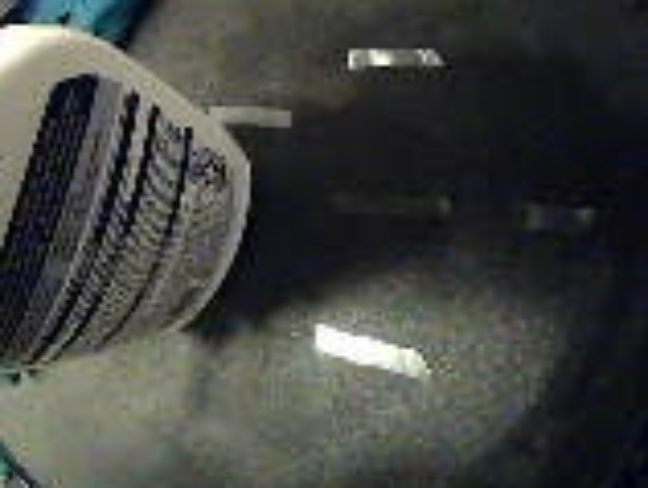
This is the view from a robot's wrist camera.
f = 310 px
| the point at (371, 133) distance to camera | 13.7 cm |
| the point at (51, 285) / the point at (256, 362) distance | 10.9 cm |
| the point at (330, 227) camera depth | 13.9 cm |
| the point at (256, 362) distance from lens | 14.1 cm |
